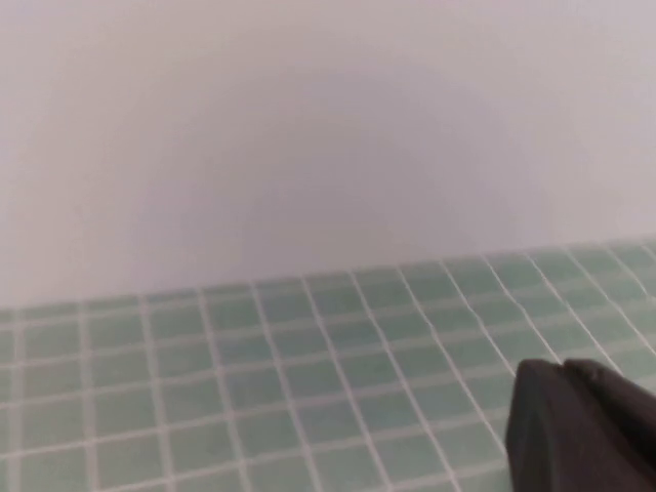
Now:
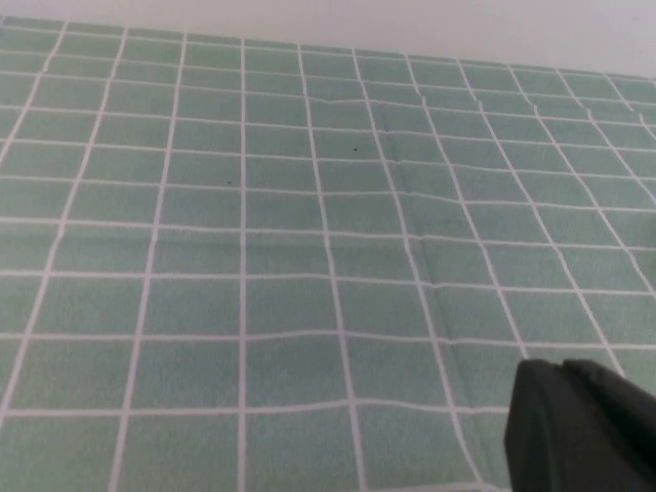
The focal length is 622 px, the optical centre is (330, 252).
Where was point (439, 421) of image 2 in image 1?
out of view
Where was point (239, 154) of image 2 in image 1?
out of view
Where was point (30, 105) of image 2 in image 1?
out of view
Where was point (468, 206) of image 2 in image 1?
out of view
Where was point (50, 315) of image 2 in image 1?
out of view
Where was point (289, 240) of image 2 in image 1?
out of view
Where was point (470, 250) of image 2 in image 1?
out of view
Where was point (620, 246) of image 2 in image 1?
out of view
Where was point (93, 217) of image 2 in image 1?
out of view
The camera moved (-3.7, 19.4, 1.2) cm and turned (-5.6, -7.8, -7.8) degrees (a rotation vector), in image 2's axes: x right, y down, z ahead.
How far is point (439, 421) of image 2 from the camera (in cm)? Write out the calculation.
Match in image 1: out of view, so can't triangulate
Depth ≈ 27.7 cm
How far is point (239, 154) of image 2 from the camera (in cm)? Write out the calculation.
Match in image 1: out of view, so can't triangulate
Depth ≈ 42.2 cm
